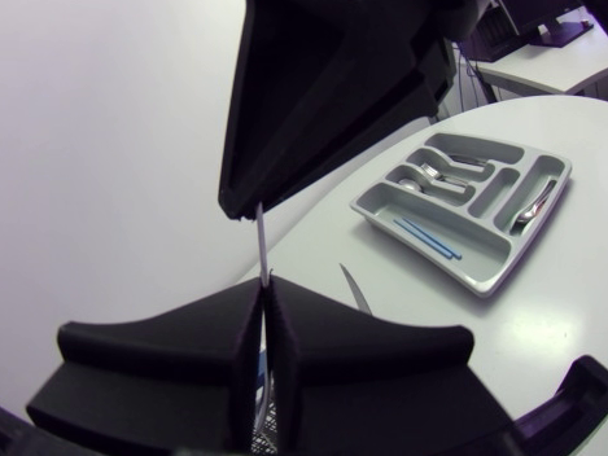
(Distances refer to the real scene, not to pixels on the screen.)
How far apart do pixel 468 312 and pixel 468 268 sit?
0.073 metres

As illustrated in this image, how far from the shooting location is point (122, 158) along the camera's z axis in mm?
570

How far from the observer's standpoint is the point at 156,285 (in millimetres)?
642

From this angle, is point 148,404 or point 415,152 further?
point 415,152

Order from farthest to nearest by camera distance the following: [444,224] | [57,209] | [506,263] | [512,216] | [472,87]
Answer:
[472,87]
[57,209]
[444,224]
[512,216]
[506,263]

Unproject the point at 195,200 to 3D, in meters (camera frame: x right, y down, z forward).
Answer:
(-0.263, -0.066, 0.674)

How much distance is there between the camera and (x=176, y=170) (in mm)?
643

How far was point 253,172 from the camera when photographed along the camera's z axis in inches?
3.33

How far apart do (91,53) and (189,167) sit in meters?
0.404

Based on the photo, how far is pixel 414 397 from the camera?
0.039 metres

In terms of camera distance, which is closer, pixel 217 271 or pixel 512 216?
pixel 512 216

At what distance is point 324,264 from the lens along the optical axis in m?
0.589

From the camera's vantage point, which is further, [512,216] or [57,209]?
[57,209]

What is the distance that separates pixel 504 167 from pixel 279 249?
549 millimetres

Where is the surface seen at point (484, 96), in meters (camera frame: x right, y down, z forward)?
(0.919, -0.615, 1.152)

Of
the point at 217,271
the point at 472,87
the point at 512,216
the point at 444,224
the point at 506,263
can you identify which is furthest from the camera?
the point at 472,87

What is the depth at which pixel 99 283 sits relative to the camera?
56.6 centimetres

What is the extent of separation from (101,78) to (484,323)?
867 mm

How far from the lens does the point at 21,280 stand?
449 millimetres

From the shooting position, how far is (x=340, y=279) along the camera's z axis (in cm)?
52.7

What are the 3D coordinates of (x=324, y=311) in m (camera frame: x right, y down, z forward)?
(0.005, 0.019, 0.066)

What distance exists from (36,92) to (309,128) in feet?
2.531

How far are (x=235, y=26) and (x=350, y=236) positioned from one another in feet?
2.120
